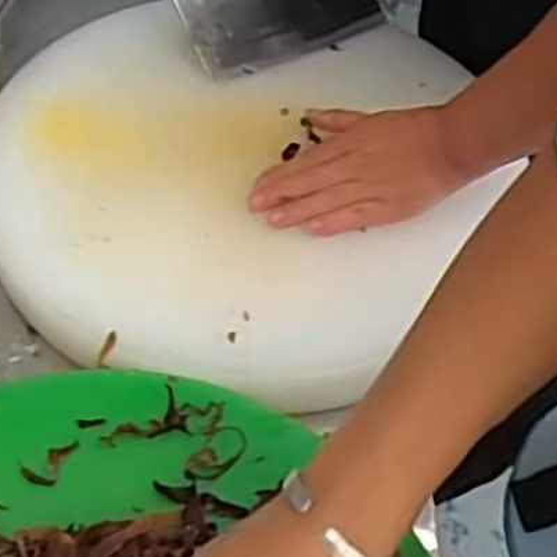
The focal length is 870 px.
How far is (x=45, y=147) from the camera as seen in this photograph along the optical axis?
668mm

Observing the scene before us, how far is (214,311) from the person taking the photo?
607mm

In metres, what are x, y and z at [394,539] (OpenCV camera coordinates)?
(0.043, 0.099, 0.350)

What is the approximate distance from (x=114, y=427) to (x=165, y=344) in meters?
0.068

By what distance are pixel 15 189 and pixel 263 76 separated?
0.258 m

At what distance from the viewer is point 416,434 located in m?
0.357

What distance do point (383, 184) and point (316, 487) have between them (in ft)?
1.121

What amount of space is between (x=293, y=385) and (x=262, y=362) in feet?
0.083

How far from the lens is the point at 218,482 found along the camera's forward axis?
20.88 inches

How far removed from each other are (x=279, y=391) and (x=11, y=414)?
0.575ft

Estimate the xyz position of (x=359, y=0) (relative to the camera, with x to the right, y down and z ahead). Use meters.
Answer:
(0.078, -0.269, 0.843)

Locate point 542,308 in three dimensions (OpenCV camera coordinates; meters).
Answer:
(0.102, 0.011, 0.358)

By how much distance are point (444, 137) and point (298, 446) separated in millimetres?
252

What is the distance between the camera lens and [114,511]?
509 mm

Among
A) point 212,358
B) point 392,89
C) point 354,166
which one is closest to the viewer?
point 212,358

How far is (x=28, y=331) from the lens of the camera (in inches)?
25.40

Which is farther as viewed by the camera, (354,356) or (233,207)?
(233,207)

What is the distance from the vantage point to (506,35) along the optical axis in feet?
2.432

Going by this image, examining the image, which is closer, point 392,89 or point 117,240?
point 117,240

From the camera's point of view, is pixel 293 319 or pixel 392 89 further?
pixel 392 89

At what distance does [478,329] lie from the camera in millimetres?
362

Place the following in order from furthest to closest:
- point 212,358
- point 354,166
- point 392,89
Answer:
1. point 392,89
2. point 354,166
3. point 212,358

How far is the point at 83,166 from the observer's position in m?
0.670
